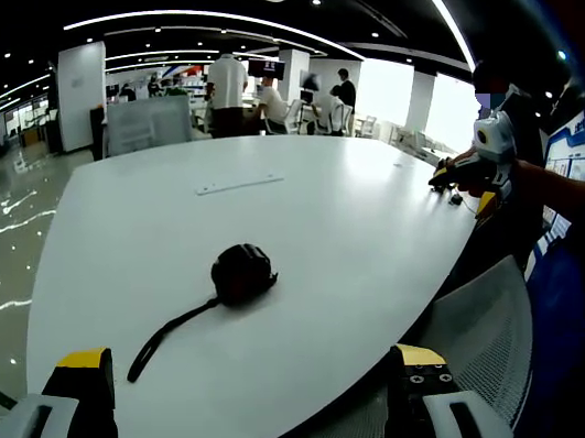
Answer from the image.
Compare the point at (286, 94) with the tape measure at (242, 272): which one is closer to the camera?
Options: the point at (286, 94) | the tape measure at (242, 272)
the tape measure at (242, 272)
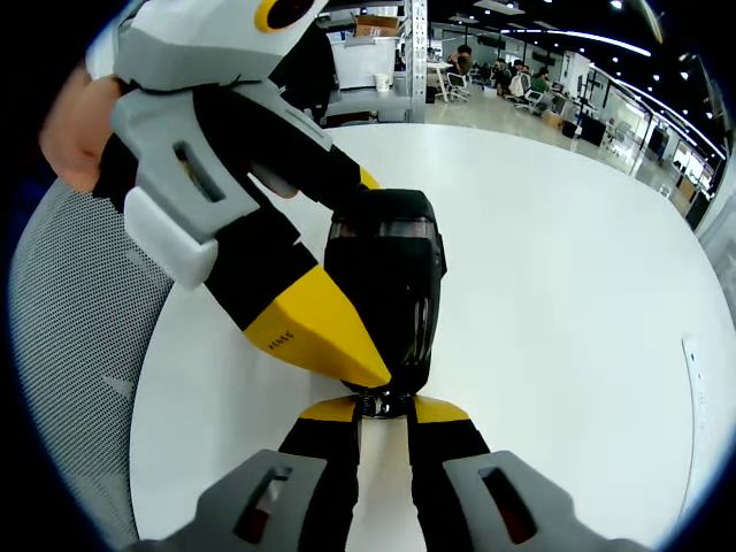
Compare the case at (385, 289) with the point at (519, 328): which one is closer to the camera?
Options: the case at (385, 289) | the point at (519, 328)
the case at (385, 289)
